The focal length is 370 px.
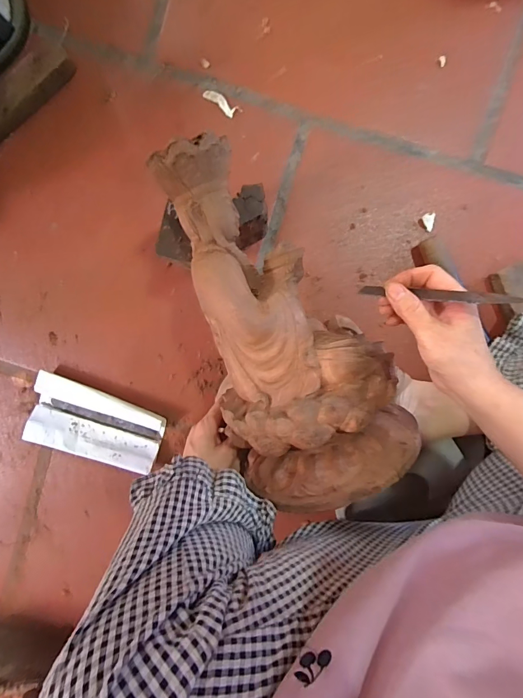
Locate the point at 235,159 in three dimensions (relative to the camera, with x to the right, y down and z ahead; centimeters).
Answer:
(-3.9, -28.5, 55.8)

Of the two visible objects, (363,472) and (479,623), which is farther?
(363,472)

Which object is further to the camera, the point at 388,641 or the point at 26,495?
the point at 26,495

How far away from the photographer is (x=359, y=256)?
22.31 inches

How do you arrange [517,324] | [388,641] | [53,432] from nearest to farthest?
[388,641], [517,324], [53,432]

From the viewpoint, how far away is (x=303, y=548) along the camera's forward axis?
0.34 meters

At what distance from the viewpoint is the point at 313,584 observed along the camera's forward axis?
29.5 cm

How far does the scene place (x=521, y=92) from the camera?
1.748 ft

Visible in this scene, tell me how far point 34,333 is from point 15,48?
43.4 centimetres

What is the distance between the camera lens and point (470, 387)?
1.023ft

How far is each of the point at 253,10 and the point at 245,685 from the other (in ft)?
2.50

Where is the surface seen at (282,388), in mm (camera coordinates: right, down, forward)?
(21, 39, 370)

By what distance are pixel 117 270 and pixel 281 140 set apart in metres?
0.32

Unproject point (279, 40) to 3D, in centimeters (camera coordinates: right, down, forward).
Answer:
(2.7, -45.7, 54.8)

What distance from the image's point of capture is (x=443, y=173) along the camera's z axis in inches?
21.58

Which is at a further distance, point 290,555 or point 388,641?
point 290,555

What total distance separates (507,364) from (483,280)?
138mm

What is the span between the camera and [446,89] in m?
0.54

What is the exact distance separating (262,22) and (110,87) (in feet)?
0.81

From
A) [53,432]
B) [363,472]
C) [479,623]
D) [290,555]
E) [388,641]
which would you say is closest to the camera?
[479,623]

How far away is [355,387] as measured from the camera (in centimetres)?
35.8

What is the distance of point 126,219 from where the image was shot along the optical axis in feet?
1.87

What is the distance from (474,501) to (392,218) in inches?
15.93
